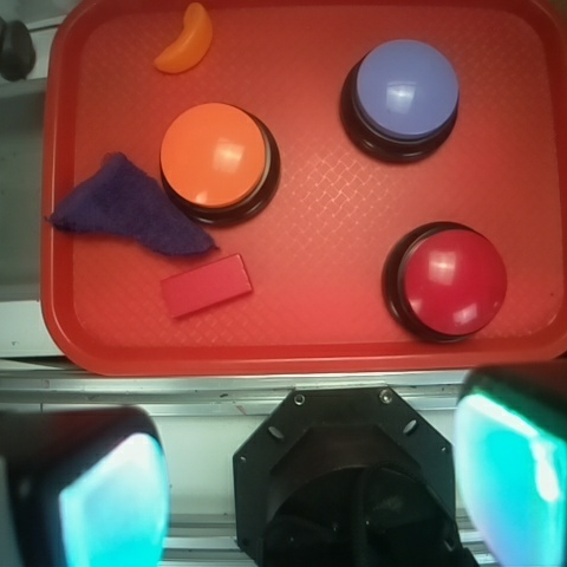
Looking at this photo, what's the depth of the red-topped button at pixel 449,279?
Answer: That's 25.6 cm.
check: width of the red block < 1 cm? (Y/N)
Answer: N
Give an estimate of the distance between the red tray at pixel 307,341 and the red-topped button at pixel 449,279.
Answer: Around 11.0 cm, point to point.
Can you estimate how far the purple button at pixel 403,92 is from the orange-topped button at pixel 216,160?
Answer: Approximately 13.6 cm.
Tell me the distance between the dark blue cloth at pixel 125,209 and the red block at pixel 207,285.
Answer: That's roughly 8.2 cm.
